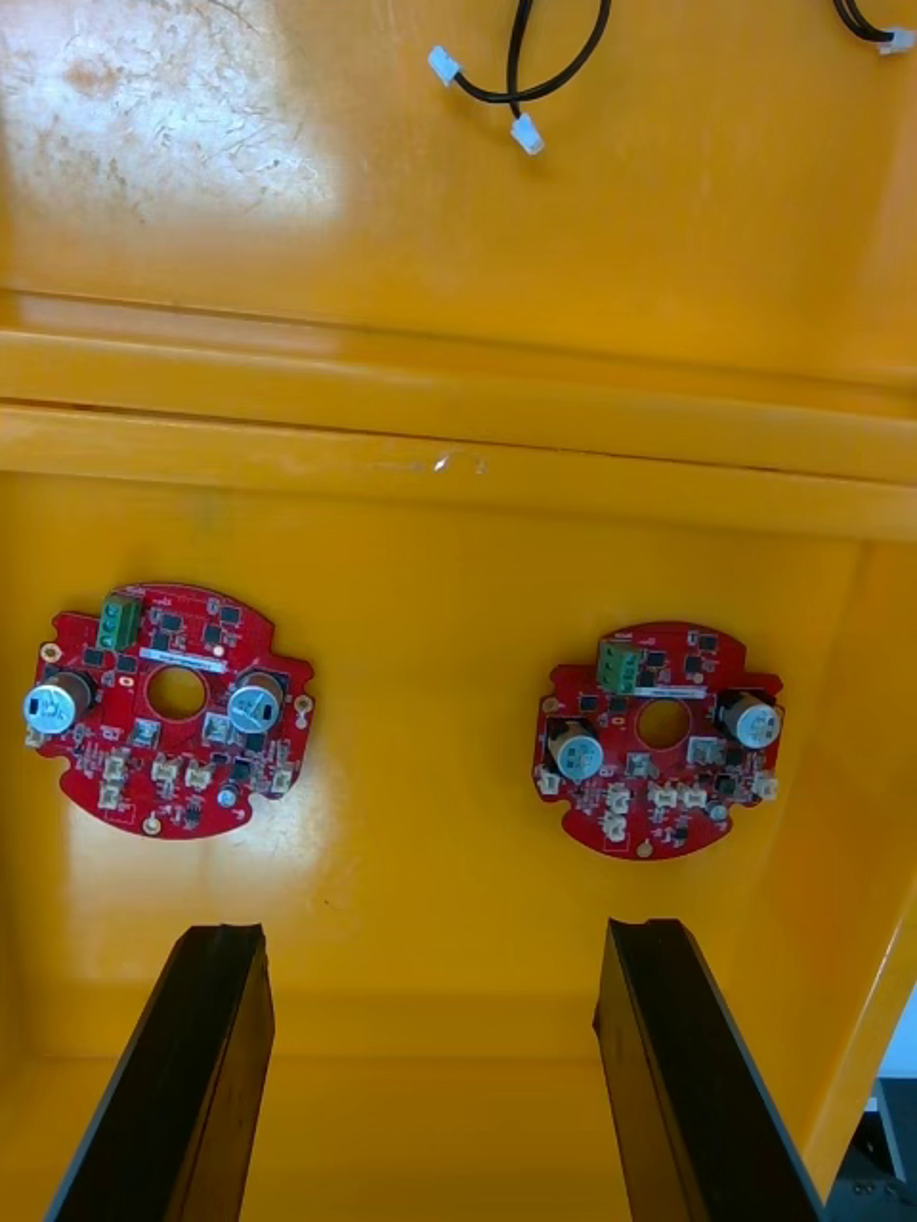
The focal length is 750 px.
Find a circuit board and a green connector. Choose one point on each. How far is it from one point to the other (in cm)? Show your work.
Circuit board: pixel (660, 739), depth ≈ 27.4 cm
Green connector: pixel (119, 621), depth ≈ 23.8 cm
Difference across the image ≈ 18.8 cm
Depth difference = 27.4 - 23.8 = 3.6 cm
Straight-line distance = √(difference across the image² + depth difference²) = √(18.8² + 3.6²) = 19.1 cm
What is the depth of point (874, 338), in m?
0.233
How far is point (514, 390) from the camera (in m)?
0.169
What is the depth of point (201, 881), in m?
0.290
